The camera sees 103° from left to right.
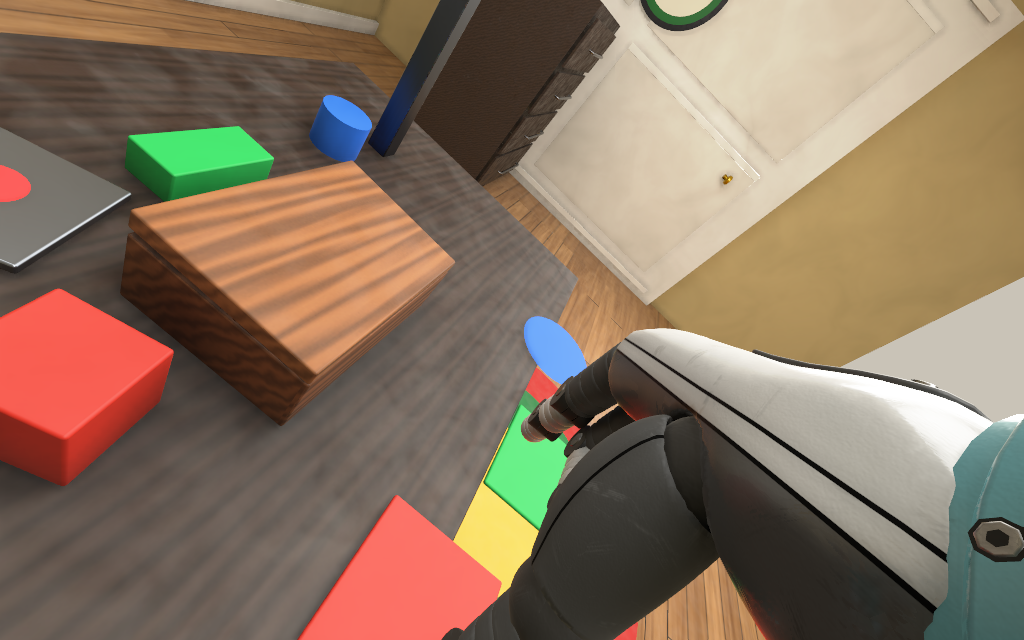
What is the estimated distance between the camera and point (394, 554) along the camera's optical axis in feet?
0.936

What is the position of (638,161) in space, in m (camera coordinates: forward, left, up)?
(2.831, -0.869, 1.089)

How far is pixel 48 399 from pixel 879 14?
3.323 meters

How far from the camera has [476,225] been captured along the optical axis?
25.47 inches

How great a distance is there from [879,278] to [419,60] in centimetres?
346.9

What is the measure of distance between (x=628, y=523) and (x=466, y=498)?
0.305 metres

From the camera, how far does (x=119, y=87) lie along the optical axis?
1.246 feet

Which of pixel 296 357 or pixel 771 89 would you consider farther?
pixel 771 89

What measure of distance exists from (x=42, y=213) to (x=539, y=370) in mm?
1705

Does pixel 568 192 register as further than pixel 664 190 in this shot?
Yes

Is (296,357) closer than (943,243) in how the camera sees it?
Yes

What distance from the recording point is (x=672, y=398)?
90 mm

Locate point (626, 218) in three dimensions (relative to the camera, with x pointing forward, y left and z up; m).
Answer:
(3.033, -0.843, 0.747)

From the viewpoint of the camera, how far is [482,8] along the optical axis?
1968 millimetres

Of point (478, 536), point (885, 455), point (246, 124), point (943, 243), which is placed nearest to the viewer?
point (885, 455)

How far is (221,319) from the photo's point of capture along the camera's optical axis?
25.6 centimetres

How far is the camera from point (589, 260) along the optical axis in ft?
10.233

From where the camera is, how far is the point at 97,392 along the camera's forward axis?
0.194 metres

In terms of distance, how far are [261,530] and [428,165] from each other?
0.561m

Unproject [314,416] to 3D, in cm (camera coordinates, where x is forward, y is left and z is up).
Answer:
(31.2, 15.0, -7.3)

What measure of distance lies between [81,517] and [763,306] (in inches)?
142.18

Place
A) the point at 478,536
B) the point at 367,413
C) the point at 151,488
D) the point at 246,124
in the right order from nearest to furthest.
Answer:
1. the point at 151,488
2. the point at 367,413
3. the point at 246,124
4. the point at 478,536

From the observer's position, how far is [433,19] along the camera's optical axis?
48.8 cm
